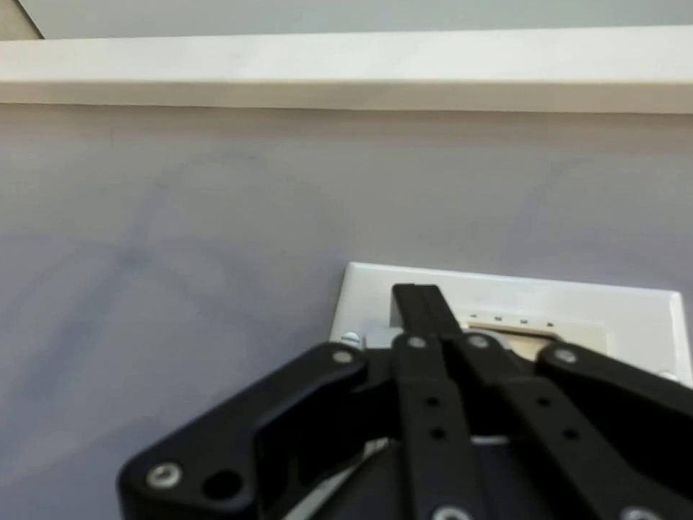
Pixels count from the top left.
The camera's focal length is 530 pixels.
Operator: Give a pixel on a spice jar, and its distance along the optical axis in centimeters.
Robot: I can't answer that: there isn't a spice jar in the photo.
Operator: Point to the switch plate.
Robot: (548,292)
